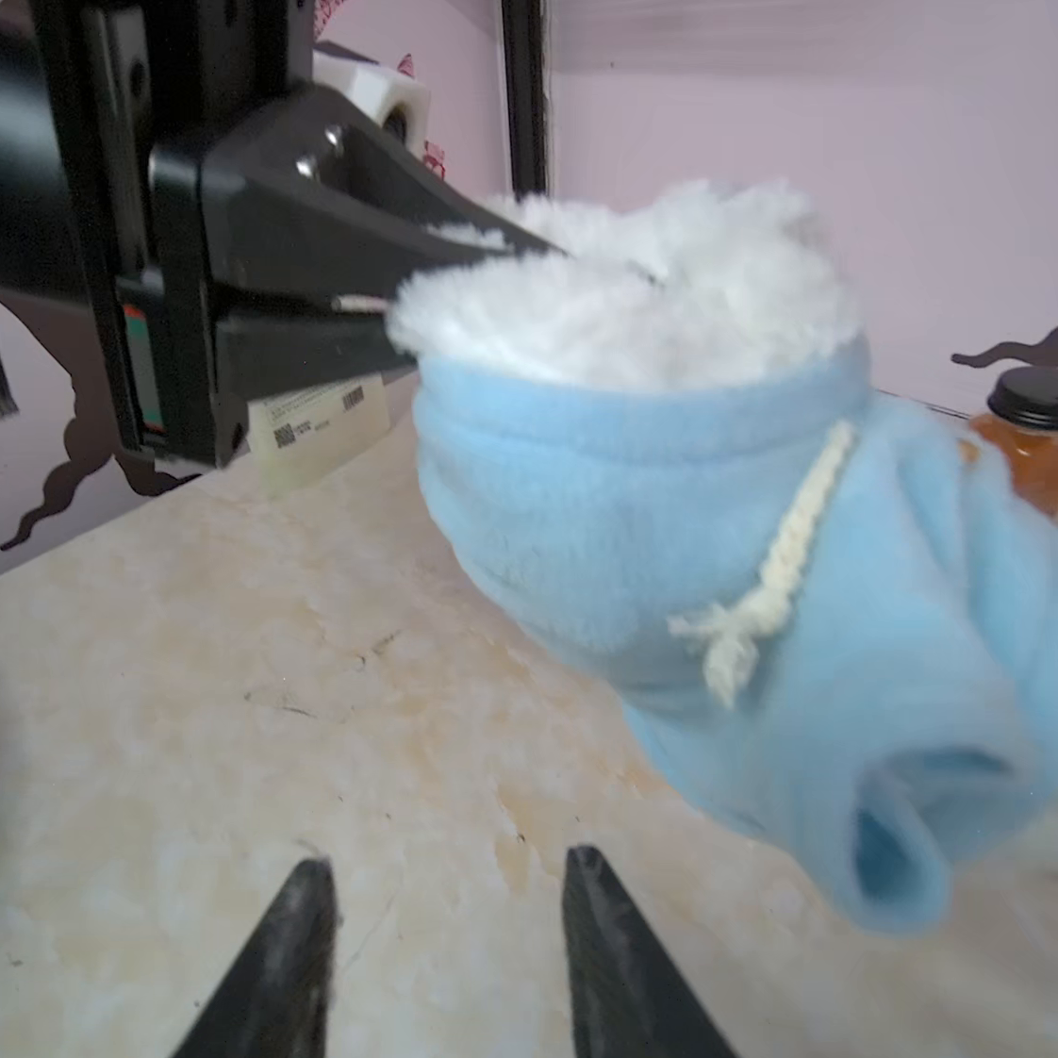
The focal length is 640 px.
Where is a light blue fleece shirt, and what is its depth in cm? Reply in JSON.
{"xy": [562, 470], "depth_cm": 11.1}
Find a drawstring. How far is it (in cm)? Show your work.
Position in the image: (726, 631)
Edge pixels: (703, 659), (854, 427)
Apparent span = √((854 - 703)² + (659 - 427)²) = 277 px
Physical span ≈ 4.6 cm
Distance from the camera = focal length · physical span / apparent span = 640 · 4.6 / 277 = 10.6 cm
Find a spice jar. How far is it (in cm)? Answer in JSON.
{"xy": [1040, 403], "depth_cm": 32.3}
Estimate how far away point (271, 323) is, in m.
0.135
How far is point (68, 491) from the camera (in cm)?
58.9
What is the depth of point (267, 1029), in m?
0.064
